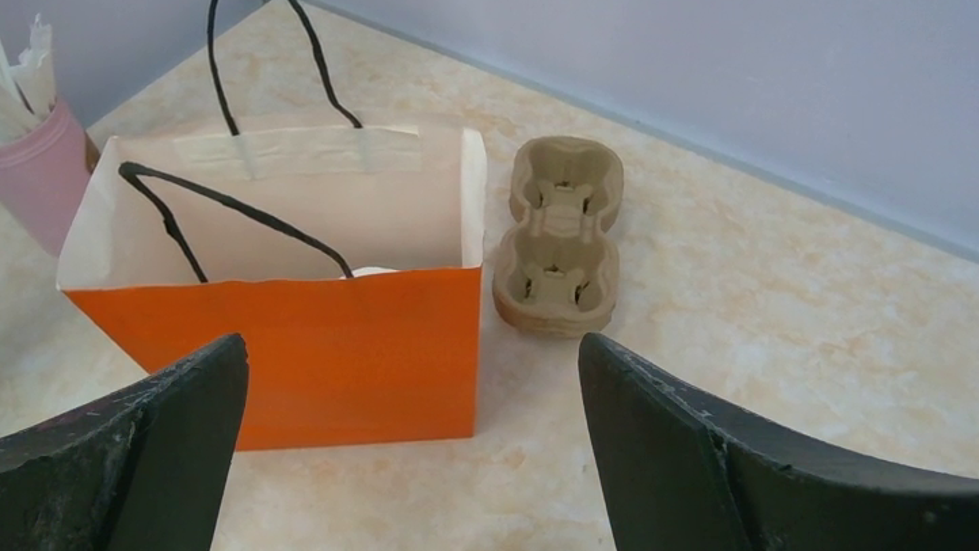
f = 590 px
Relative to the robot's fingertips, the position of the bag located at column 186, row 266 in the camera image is higher.
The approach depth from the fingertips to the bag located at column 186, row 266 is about 0.179 m.
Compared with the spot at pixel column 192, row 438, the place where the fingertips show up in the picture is higher.
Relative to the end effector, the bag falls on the left.
